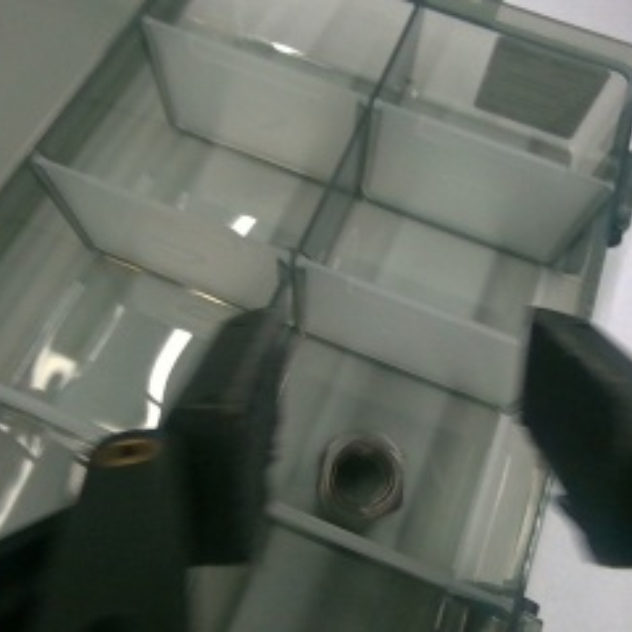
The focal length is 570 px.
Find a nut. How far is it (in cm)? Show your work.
Position in the image: (362, 475)
Edges: (317, 483), (401, 483)
Apparent span = 401 − 317 = 84 px
True span ≈ 2.0 cm
Distance from the camera = focal length × true span ÷ apparent span = 570 × 2.0 ÷ 84 = 13.6 cm
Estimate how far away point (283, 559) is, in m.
0.139
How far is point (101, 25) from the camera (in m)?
0.197
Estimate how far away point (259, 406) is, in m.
0.080
